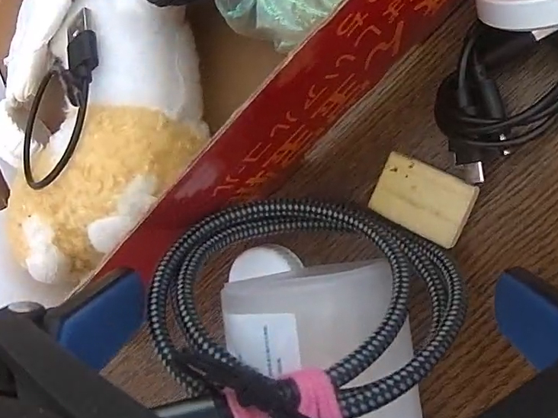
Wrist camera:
Question: Setting something down next to the plush toy but not between the cork and the plush toy, which side of the plush toy should it go, right or left?
Answer: left

Question: Turned upside down by a half turn, would the image show the plush toy in its right half?
Answer: yes

